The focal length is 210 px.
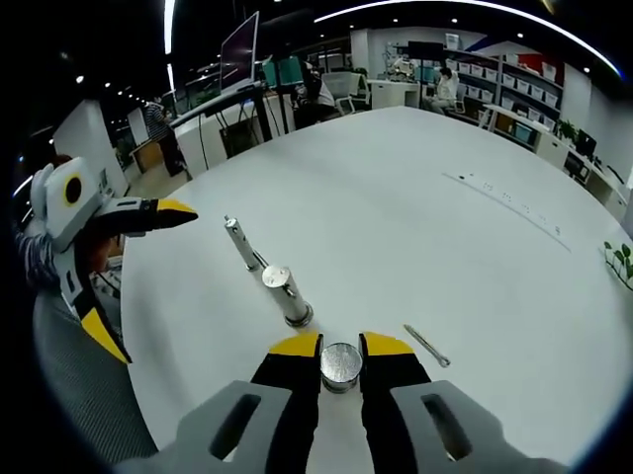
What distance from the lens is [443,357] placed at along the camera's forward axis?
133 mm

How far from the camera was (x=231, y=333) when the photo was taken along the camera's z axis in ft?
0.549

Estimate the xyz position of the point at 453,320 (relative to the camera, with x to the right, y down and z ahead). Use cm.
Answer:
(11.2, 7.2, 15.5)

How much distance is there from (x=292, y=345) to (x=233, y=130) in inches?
103.92

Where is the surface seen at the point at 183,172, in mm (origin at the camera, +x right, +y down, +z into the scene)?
(-2288, -1084, 2587)

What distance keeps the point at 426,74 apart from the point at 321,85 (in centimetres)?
217.4

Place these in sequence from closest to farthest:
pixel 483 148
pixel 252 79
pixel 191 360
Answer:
pixel 191 360
pixel 252 79
pixel 483 148

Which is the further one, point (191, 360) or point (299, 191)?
point (299, 191)

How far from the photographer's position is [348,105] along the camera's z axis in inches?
83.43

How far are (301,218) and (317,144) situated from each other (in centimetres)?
27.7

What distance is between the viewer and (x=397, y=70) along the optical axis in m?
3.103

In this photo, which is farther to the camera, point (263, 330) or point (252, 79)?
point (252, 79)

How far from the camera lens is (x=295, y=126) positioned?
200.4 cm

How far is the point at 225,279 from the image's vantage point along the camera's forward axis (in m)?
0.212

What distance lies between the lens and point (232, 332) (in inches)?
6.62

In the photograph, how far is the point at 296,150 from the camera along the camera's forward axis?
450 mm

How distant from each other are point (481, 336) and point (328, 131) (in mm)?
576
